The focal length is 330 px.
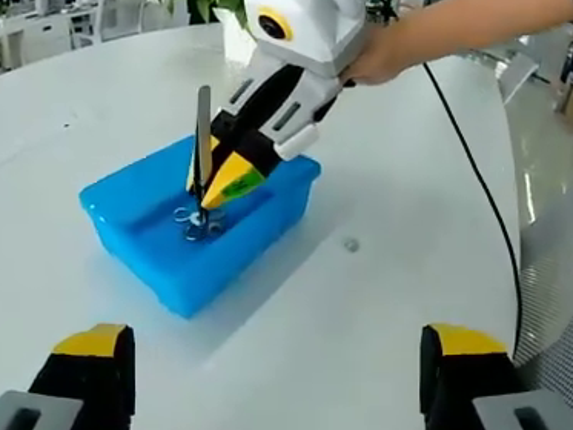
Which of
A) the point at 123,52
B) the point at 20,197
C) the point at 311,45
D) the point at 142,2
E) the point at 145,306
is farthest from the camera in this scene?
the point at 142,2

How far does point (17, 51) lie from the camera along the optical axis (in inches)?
65.84

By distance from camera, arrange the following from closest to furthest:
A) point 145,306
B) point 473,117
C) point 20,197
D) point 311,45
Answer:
point 311,45 < point 145,306 < point 20,197 < point 473,117

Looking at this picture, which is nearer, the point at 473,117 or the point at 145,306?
the point at 145,306

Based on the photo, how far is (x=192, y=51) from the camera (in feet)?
2.48

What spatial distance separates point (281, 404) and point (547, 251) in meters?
0.31

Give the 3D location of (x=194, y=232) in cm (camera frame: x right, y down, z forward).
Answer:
(-7.7, 1.5, 26.3)

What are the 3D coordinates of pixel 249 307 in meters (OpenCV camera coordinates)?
(-0.025, 0.066, 0.222)

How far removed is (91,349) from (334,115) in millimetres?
480

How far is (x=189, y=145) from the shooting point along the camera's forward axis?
11.35 inches

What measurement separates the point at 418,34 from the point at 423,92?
528 mm

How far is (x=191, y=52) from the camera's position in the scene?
2.442 ft

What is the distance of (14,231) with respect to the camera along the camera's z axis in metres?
0.23

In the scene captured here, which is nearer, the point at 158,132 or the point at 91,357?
the point at 91,357

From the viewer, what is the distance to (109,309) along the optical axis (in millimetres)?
200

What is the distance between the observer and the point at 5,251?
0.21 m

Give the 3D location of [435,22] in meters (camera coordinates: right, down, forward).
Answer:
(0.126, -0.155, 0.213)

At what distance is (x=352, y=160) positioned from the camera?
393mm

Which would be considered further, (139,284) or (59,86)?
(59,86)

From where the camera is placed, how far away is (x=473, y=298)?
241 mm

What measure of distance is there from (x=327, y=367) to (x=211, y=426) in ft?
0.27

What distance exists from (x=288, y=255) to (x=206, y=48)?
756mm

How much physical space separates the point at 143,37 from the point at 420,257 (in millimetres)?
1093
